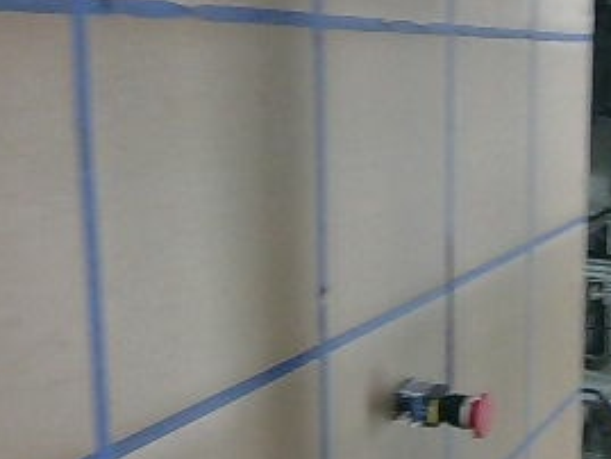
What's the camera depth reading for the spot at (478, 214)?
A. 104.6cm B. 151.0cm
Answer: A.
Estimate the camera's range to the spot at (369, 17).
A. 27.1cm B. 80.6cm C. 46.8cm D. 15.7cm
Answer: B.
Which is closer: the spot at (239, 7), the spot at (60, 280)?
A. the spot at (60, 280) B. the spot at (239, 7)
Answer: A.
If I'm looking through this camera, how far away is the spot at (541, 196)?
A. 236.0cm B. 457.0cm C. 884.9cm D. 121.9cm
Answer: D.
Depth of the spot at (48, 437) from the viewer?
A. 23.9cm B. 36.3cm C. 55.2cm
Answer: C.
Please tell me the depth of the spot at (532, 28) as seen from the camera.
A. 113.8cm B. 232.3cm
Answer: A.
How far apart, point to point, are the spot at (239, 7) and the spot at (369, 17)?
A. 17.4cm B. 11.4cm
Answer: A.
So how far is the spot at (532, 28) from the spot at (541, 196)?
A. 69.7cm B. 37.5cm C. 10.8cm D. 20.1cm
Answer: D.
